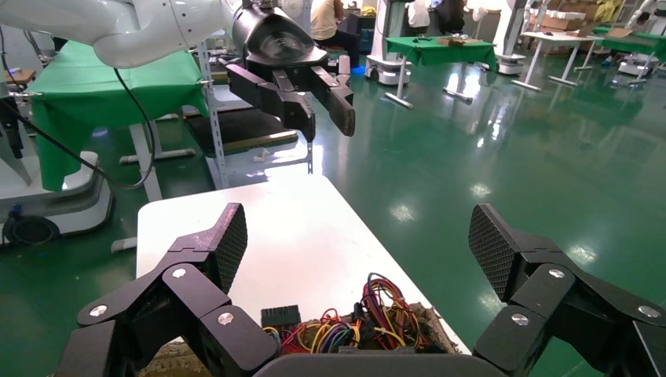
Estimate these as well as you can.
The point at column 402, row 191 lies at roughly 234.4 centimeters from the camera.
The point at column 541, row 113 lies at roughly 361.3 centimeters from the camera.
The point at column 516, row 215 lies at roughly 214.1 centimeters from the camera.
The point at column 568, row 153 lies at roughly 286.3 centimeters from the camera.
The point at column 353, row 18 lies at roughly 452.7 centimeters from the camera.
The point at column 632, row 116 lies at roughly 364.0 centimeters from the camera.
